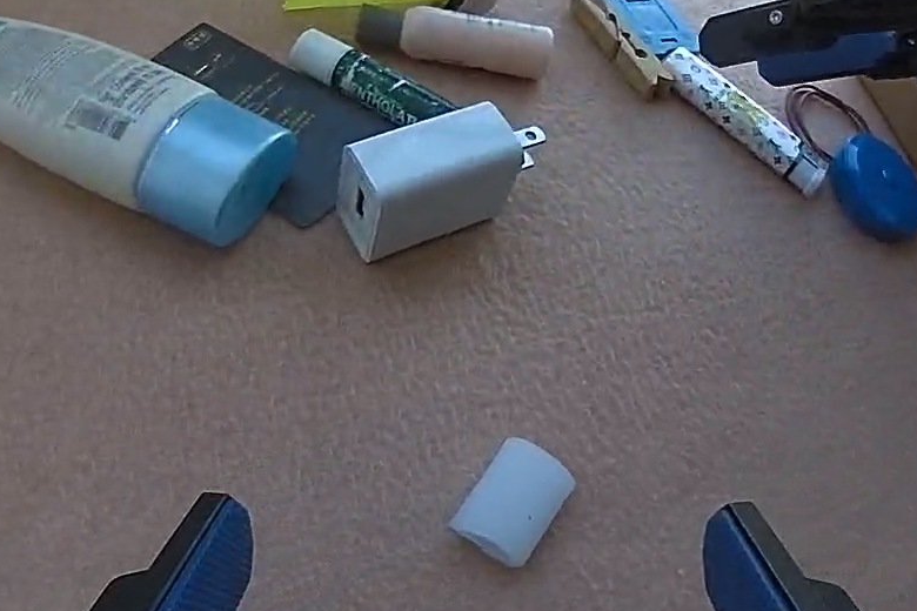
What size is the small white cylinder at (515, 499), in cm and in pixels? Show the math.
Physical size ≈ 3.1 cm
Opposite edges: (481, 551), (548, 451)
Size in pixels = sqrt((548 - 481)^2 + (551 - 451)^2) = 120 px
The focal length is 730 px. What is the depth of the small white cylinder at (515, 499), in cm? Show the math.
Depth = focal length * physical size / size in pixels = 730 * 3.1 / 120 = 18.9 cm
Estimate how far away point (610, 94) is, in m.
0.271
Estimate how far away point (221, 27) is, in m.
0.246
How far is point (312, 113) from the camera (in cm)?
23.2
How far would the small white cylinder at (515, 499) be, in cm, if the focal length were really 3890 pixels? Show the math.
Depth = focal length * physical size / size in pixels = 3890 * 3.1 / 120 = 100.5 cm
